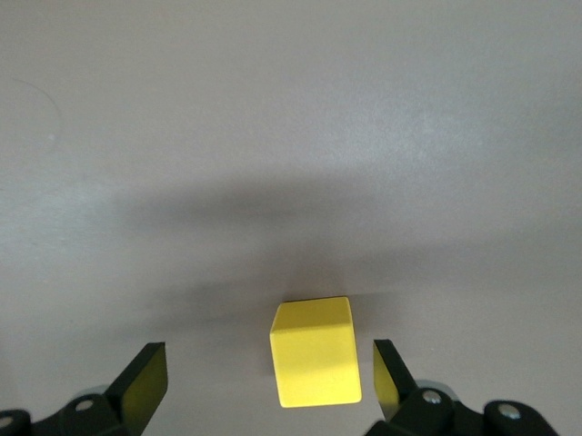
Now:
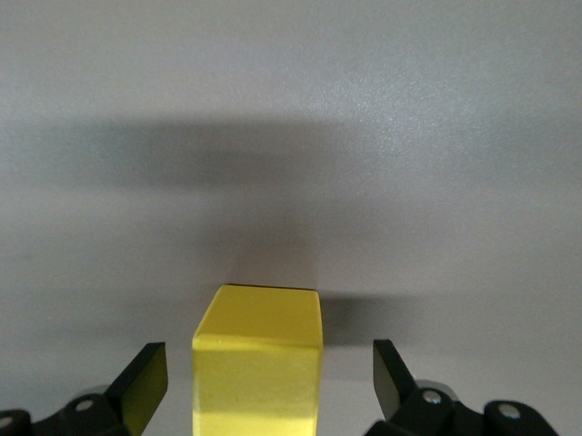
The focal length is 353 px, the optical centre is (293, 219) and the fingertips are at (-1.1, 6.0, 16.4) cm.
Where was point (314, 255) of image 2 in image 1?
[340, 272]
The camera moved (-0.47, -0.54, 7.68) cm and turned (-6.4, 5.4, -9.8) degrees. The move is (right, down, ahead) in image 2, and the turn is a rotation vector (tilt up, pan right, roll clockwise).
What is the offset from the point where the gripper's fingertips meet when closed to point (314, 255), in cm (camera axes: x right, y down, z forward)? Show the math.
Same point in image 1: (340, 272)
Lens distortion: small
Corrected for the turn = (340, 272) rotated by (6.4, -5.4, 9.8) degrees = (300, 236)
Disparity in y = 236 - 255 = -19 px
Pixels from centre = 236 - 219 = 17 px
Depth = (focal length × move down - pixels from centre × move ahead) / disparity = (353 × (-0.54) - 17 × 7.68) / (-19) = (-190.62 - 130.56) / (-19) = -321.18 / (-19) = 16.9 cm
Right of the camera = (x - centre x) × depth / focal length = (314 - 293) × 16.9 / 353 = 1.0 cm
Down from the camera = (y - centre y) × depth / focal length = (255 - 219) × 16.9 / 353 = 1.7 cm
Offset = (right, down, depth) - fingertips = (1.0, 1.7, 16.9) - (-1.1, 6.0, 16.4) = (2.1, -4.3, 0.5) cm
If I closed now, would that point be between the fingertips? no
